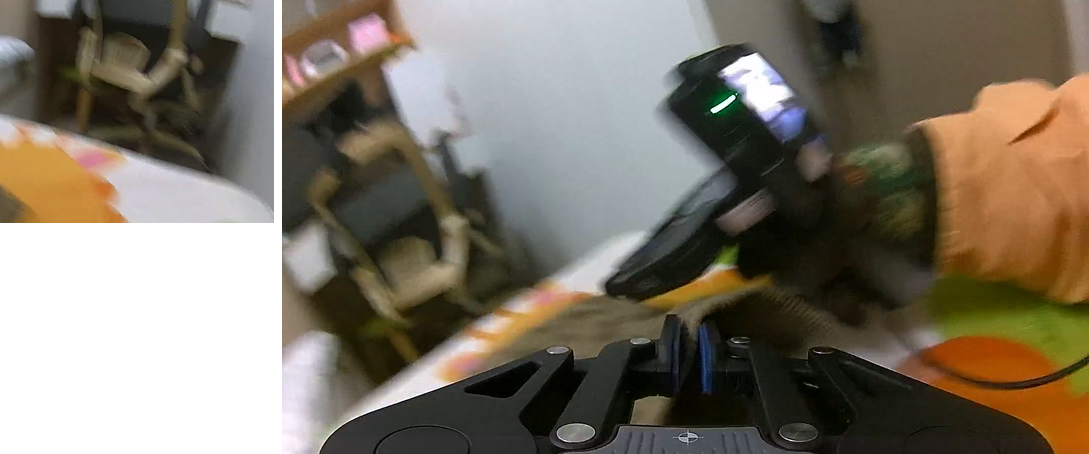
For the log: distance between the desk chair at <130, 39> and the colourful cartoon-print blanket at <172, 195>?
88.2 cm
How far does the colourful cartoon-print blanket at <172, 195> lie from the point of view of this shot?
24.9 cm
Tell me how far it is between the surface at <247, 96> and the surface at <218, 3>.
39.0 cm
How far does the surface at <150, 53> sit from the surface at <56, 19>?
56.5 cm
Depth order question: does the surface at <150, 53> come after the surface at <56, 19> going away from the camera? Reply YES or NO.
NO
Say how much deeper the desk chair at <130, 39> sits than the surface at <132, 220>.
86.1 cm
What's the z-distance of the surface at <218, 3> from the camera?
120.3 cm
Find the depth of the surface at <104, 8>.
118.0 cm
